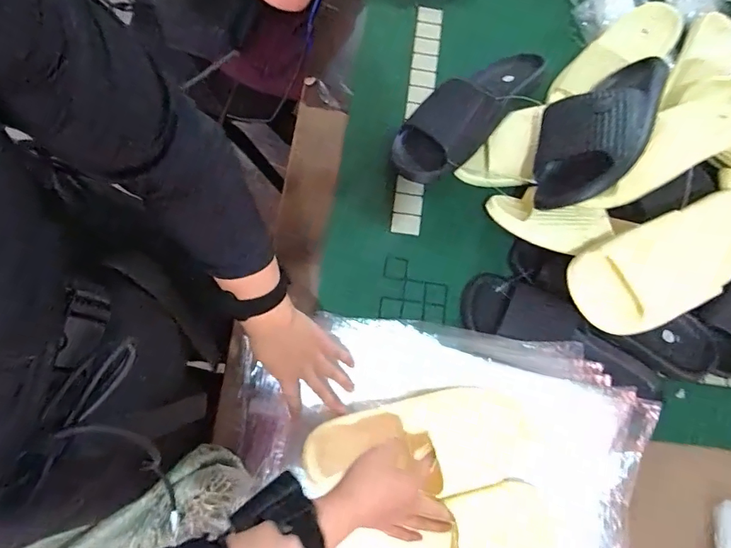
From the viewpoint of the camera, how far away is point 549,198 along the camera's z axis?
49.8 centimetres

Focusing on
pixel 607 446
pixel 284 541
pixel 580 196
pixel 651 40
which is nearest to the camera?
pixel 284 541

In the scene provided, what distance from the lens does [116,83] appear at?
9.32 inches

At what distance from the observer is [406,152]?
1.971 feet

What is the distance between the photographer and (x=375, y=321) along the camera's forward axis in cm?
56.7

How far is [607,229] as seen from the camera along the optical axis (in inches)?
20.26

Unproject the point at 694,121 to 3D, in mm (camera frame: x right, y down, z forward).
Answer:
(402, -187, 545)

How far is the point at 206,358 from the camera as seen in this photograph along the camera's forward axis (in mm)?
458

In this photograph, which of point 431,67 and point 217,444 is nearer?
point 217,444

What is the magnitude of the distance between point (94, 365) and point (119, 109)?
165mm

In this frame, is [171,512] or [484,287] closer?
[171,512]

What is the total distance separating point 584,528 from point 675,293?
0.286 meters

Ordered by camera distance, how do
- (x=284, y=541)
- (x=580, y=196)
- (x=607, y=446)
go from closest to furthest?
(x=284, y=541), (x=580, y=196), (x=607, y=446)

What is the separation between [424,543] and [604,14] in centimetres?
79.3

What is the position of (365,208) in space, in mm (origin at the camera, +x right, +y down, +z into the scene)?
(0, -93, 627)

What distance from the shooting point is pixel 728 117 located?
0.536 meters

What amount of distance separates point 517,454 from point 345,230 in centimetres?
35.6

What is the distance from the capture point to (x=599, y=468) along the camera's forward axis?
0.521m

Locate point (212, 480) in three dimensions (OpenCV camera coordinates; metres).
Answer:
(-0.167, 0.226, 0.486)

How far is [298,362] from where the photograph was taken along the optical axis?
0.499 meters

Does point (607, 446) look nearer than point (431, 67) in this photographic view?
Yes

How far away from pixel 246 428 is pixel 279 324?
0.177m

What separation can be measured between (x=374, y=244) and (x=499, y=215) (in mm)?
168
